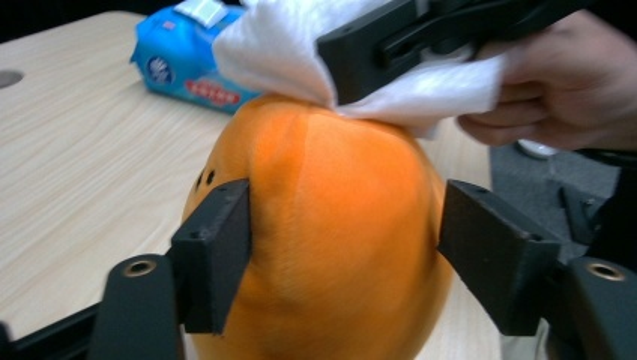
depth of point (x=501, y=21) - 111 millimetres.
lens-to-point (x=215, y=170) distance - 101 millimetres.
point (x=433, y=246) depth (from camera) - 98 millimetres.
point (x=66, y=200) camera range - 236 millimetres.
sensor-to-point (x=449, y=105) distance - 113 millimetres.
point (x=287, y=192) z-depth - 81 millimetres.
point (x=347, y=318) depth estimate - 81 millimetres.
